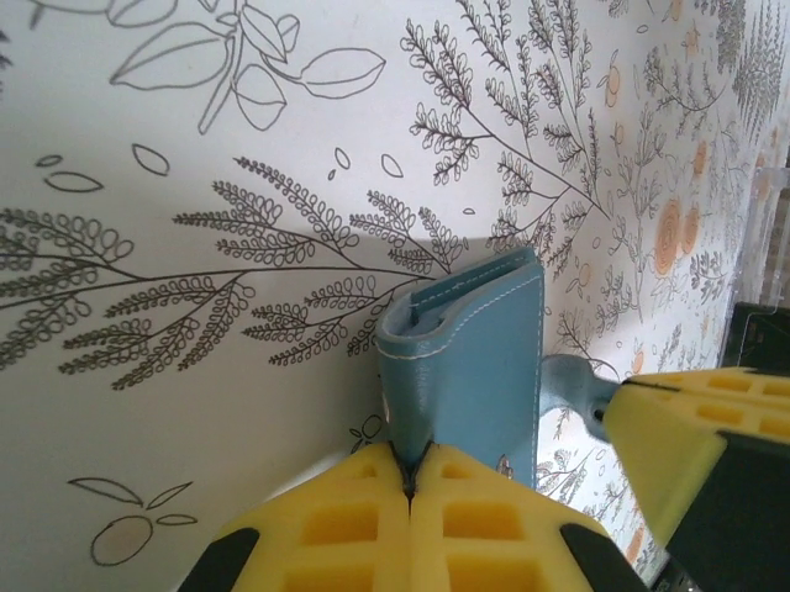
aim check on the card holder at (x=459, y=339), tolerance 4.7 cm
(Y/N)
Y

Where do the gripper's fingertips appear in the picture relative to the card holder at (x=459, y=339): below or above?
below

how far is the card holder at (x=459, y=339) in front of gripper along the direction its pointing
14 mm

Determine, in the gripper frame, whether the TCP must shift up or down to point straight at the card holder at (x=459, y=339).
up

